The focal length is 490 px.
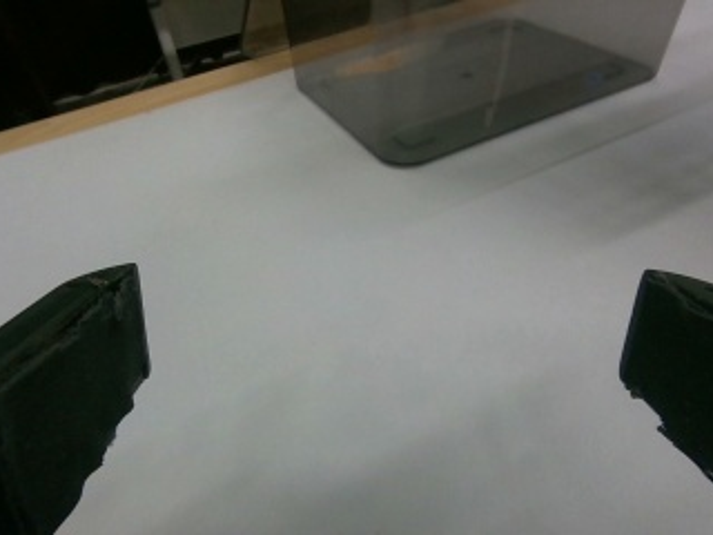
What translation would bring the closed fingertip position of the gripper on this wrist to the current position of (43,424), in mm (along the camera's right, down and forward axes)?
(-45, 12, -54)

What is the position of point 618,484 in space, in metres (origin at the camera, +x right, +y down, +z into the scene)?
(0.083, 0.069, 0.155)

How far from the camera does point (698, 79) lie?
0.34m

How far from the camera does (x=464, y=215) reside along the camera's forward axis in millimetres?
255

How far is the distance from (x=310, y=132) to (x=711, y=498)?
0.28 m

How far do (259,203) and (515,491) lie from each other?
19.3cm

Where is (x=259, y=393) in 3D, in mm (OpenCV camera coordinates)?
(-38, 49, 187)

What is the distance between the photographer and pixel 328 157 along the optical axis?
1.001ft

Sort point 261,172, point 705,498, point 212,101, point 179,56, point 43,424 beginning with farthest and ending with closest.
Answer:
1. point 179,56
2. point 212,101
3. point 261,172
4. point 705,498
5. point 43,424

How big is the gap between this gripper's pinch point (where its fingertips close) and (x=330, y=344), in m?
0.09

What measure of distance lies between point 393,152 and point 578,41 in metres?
0.13

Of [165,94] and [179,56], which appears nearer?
[165,94]

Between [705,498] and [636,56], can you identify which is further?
[636,56]

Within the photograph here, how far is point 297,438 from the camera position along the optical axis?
0.17 metres

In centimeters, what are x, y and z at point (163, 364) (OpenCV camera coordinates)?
(-8.1, 4.1, 19.9)

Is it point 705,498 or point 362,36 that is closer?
point 705,498

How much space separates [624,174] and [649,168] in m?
0.02

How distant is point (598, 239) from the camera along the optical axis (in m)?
0.23

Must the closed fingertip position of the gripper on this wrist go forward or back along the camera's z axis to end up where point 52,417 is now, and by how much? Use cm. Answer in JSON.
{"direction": "back", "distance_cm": 5.3}

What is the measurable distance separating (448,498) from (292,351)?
0.08 metres

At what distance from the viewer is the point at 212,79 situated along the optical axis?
44.2cm

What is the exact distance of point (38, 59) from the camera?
4.403 feet

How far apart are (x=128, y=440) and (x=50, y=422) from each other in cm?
13.1

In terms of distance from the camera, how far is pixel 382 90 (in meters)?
0.26

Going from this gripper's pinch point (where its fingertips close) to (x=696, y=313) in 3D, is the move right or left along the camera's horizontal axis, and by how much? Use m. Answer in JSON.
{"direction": "right", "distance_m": 0.046}

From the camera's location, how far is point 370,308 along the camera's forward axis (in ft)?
0.70

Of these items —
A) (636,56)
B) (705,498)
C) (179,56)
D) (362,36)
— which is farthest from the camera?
(179,56)
